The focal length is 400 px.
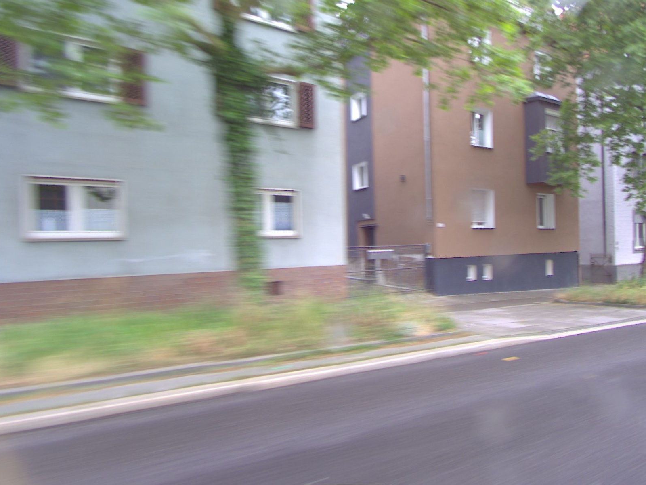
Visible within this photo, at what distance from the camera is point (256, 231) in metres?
6.17

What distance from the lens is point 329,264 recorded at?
1251cm

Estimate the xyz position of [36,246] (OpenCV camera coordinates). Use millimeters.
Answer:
(-6299, 87, 9156)

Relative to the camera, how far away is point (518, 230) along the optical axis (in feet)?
54.7

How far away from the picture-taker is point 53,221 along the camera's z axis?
9499 millimetres

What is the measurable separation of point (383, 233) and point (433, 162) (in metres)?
3.95

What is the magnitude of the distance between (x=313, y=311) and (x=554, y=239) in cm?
1610

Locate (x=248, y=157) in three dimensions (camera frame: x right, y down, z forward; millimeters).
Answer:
(-1146, -1278, 6276)

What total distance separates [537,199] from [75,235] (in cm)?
1838

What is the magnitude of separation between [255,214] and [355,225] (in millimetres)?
13187

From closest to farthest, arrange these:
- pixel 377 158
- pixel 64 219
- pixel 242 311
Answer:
pixel 242 311, pixel 64 219, pixel 377 158

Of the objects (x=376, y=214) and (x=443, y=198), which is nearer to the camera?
(x=443, y=198)

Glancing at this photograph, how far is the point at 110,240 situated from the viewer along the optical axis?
9795 millimetres

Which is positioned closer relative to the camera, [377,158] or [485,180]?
[485,180]

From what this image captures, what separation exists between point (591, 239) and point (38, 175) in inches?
975

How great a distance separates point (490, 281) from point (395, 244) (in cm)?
473

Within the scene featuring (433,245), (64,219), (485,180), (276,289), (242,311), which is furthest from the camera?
(485,180)

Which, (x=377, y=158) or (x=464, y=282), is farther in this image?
(x=377, y=158)

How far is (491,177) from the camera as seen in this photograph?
52.2ft

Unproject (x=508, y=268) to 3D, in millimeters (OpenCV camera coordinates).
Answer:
(7869, 1040, 16447)

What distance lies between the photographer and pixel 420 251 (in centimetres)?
1505

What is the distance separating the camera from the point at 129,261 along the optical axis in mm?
9979

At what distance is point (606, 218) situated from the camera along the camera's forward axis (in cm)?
2085
